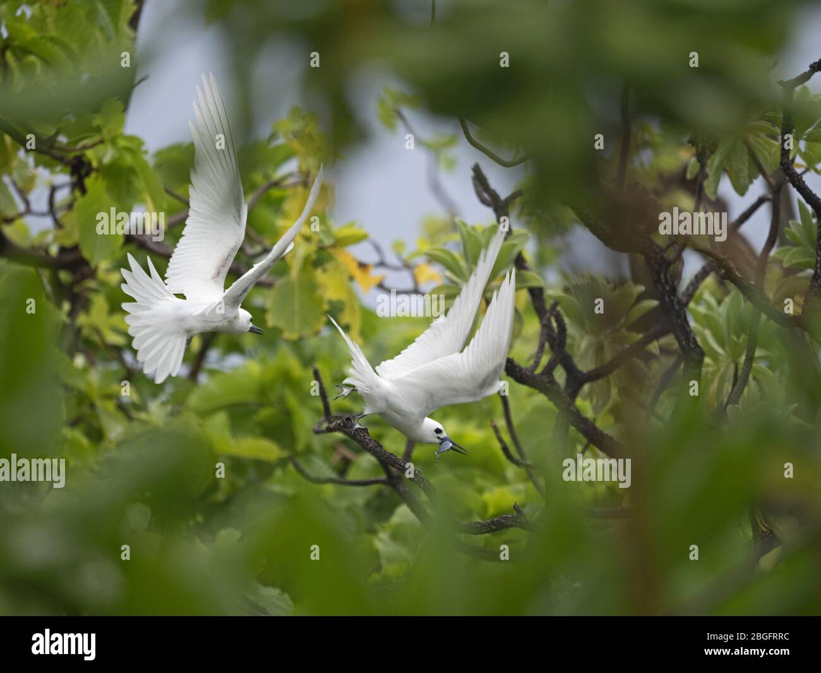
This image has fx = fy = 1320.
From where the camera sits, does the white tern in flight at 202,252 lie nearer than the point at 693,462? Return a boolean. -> false
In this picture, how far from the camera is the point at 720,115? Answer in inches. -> 23 in
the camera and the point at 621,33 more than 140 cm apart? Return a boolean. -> false
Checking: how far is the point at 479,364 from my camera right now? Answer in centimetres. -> 118 cm
